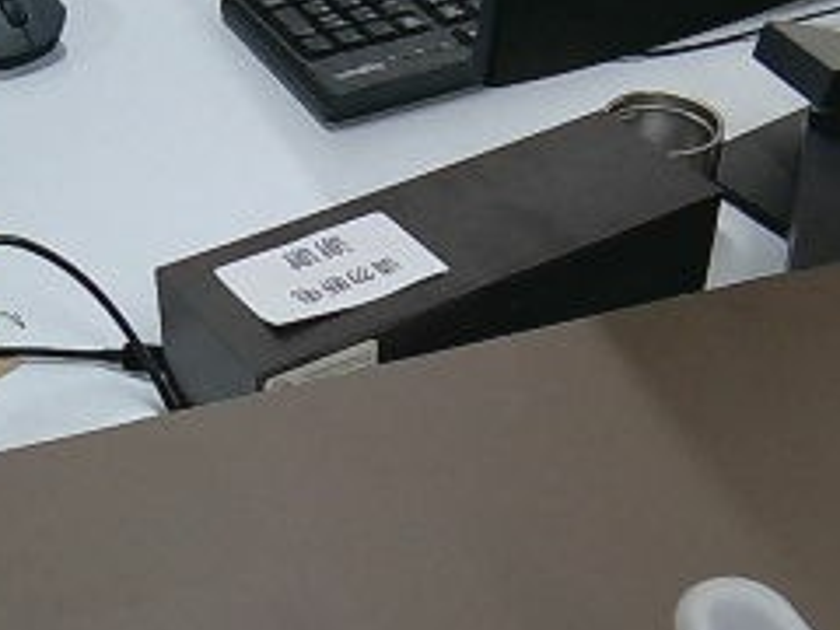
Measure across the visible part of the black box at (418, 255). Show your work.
Real size ≈ 23.6 cm
Edge pixels: (163, 316), (711, 186)
Size in pixels = sqrt((711 - 163)^2 + (316 - 186)^2) = 563 px
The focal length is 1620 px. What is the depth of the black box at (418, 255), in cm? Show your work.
Distance = focal length * real size / size in pixels = 1620 * 23.6 / 563 = 67.9 cm
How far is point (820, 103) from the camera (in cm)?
75.1
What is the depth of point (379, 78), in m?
0.840
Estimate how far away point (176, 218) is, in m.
0.782
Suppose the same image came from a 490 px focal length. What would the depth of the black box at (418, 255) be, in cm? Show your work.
Distance = focal length * real size / size in pixels = 490 * 23.6 / 563 = 20.5 cm
